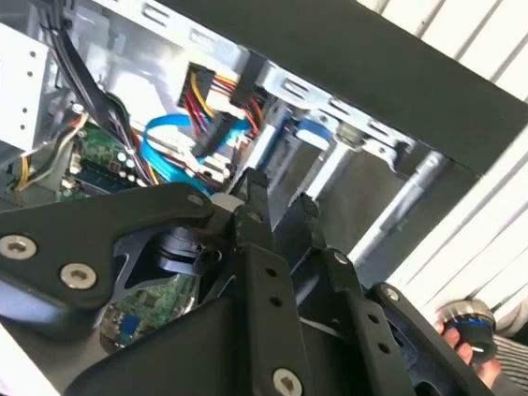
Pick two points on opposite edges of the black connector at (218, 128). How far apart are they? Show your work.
Actual size ≈ 2.4 cm
Endpoints: (200, 156), (229, 113)
Size in the image = sqrt((229 - 200)^2 + (156 - 113)^2) = 52 px
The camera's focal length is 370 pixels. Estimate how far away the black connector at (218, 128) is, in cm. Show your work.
Distance from the camera = focal length * actual size / size in the image = 370 * 2.4 / 52 = 17.1 cm
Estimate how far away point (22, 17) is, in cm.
19.5
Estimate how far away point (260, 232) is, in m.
0.115
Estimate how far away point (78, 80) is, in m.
0.221
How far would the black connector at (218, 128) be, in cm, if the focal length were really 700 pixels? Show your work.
Distance from the camera = focal length * actual size / size in the image = 700 * 2.4 / 52 = 32.3 cm
